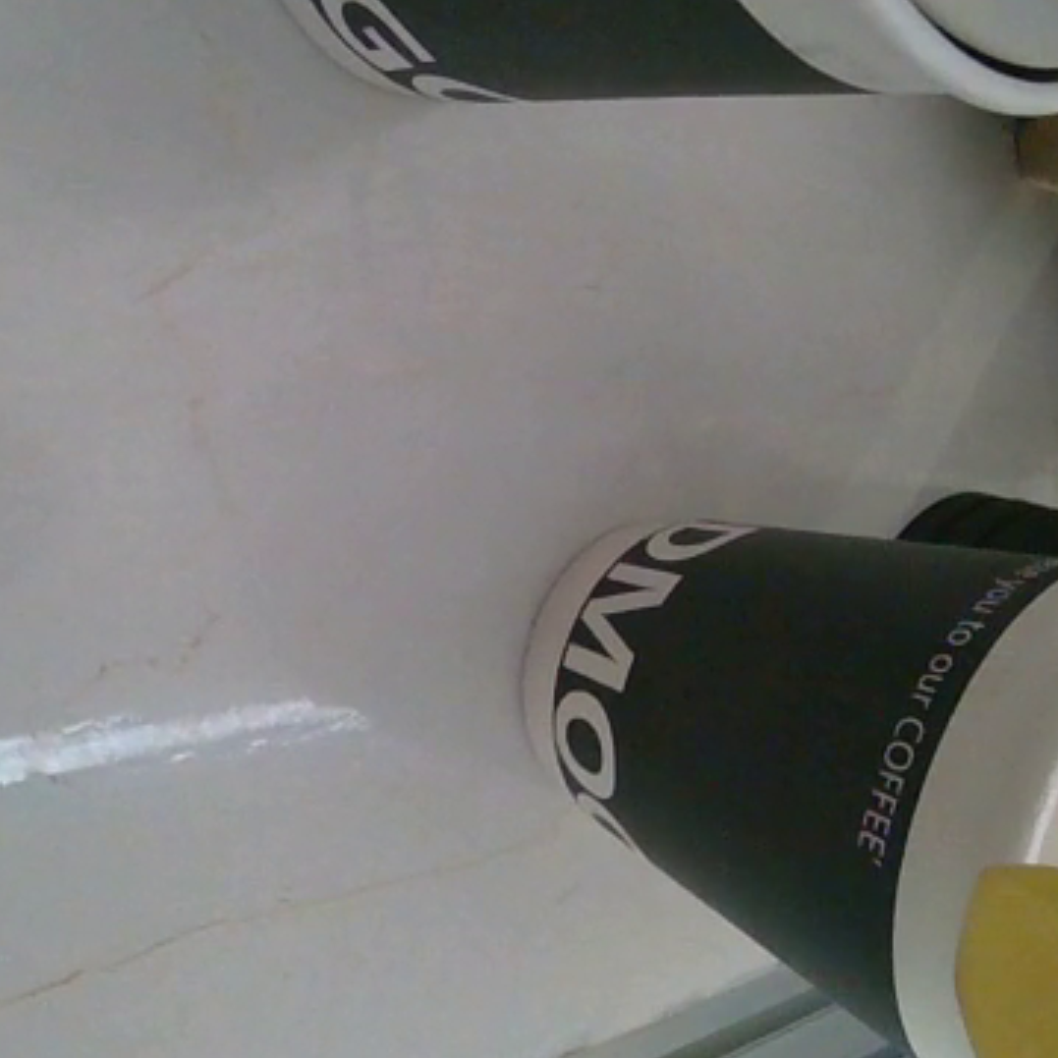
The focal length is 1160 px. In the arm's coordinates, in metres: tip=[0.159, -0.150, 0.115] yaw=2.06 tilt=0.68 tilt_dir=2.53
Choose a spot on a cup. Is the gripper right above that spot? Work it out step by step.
Cup: pixel (826, 726)
Spot straight below the gripper: (64, 644)
Gap right in the image ≈ 0.084 m
Gap up in the image ≈ -0.010 m
Image right, in the arm's axes = (cos(yaw), sin(yaw)) = (cos(2.06), sin(2.06)) = (-0.470, 0.883)
Image up, in the arm's axes = (-sin(yaw), cos(yaw)) = (-0.883, -0.470)
Move = gap right * image right + gap up * image up = 0.084 * (-0.470, 0.883) + (-0.010) * (-0.883, -0.470) = (-0.031, 0.079) m
Target = tip + move = (0.159, -0.150) + (-0.031, 0.079) = (0.128, -0.071) m
Distance to move = sqrt((-0.031)^2 + 0.079^2) = 0.085 m
Lined up (within 0.02 m)? 0.085 >= 0.02, so no
